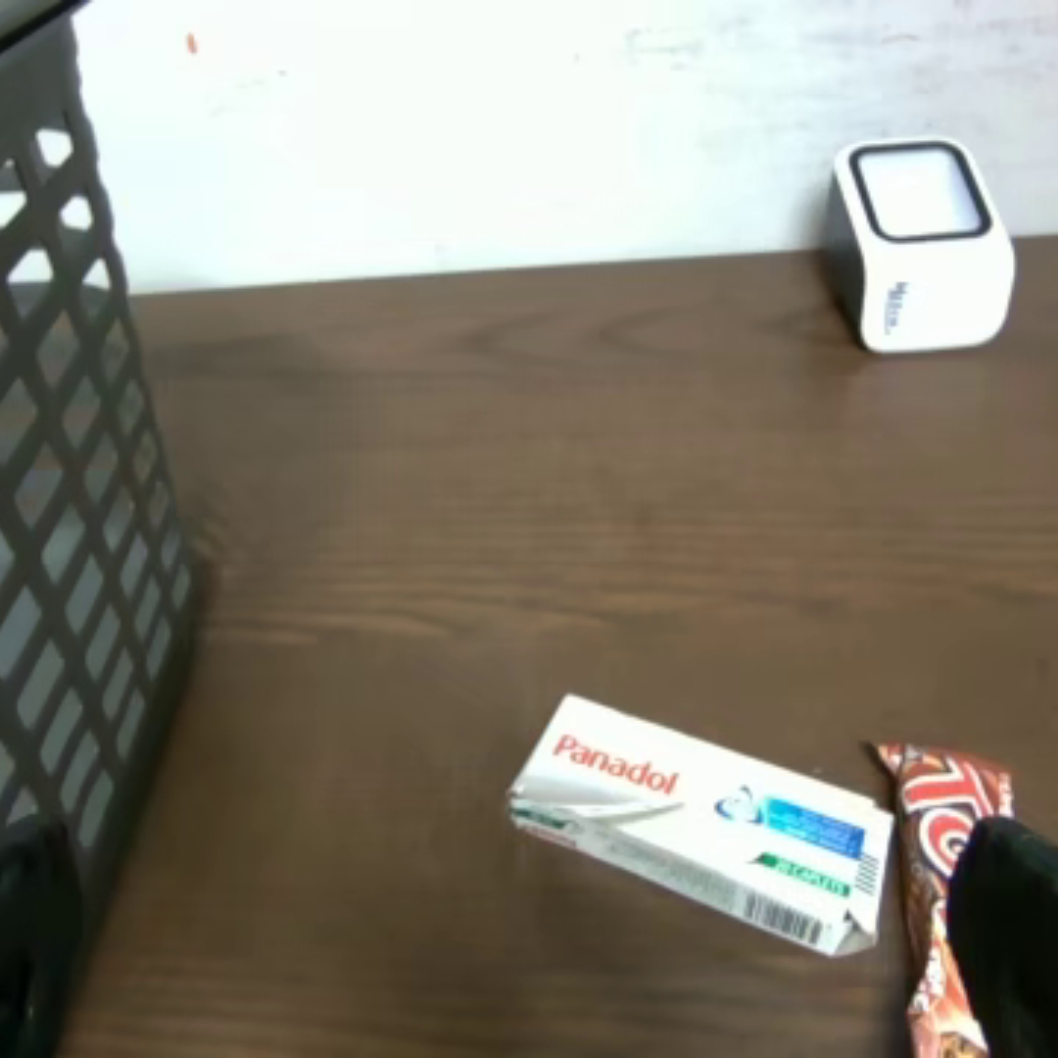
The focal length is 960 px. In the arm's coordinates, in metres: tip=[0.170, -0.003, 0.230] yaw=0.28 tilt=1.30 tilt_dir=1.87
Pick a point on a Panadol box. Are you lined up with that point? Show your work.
Panadol box: pixel (736, 833)
Where the gripper would land if lowered straight down: below the image
Error right in the image ≈ 0.065 m
Error up in the image ≈ 0.129 m
Image right, in the arm's axes = (cos(yaw), sin(yaw)) = (cos(0.28), sin(0.28)) = (0.961, 0.276)
Image up, in the arm's axes = (-sin(yaw), cos(yaw)) = (-0.276, 0.961)
Move = error right × image right + error up × image up = 0.065 × (0.961, 0.276) + 0.129 × (-0.276, 0.961) = (0.027, 0.142) m
Target = tip + move = (0.170, -0.003) + (0.027, 0.142) = (0.197, 0.139) m
Distance to move = √(0.027² + 0.142²) = 0.145 m
Lined up (within 0.02 m)? 0.145 ≥ 0.02, so no
